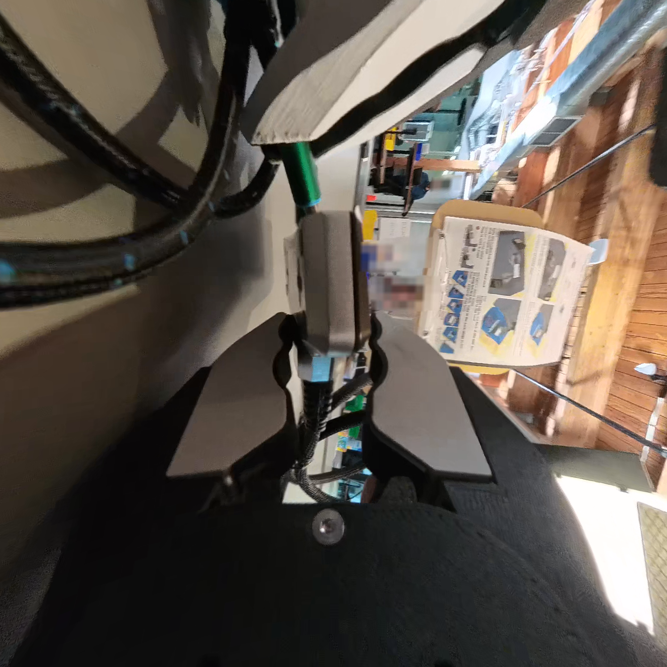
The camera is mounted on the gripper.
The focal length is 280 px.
**distance from camera to pixel <76, 412>? Use m.**
0.07 m

**How far back is pixel <565, 117> relative to pixel <628, 391>, as seen by the camera? Use m.**
0.45 m

**What is the distance between the camera and pixel <634, 379>? Use m.**
2.72 m

**Estimate the distance between the camera and pixel <84, 212>. Use m.**
0.06 m

**Compute the depth of pixel <526, 387> in camera coordinates. Use m.**
4.31 m

**Looking at this photo, what's the depth of pixel <355, 439>? Use m.**
2.33 m

**Please estimate how far pixel <84, 212> lies from pixel <526, 387>. Use m.**
5.29 m

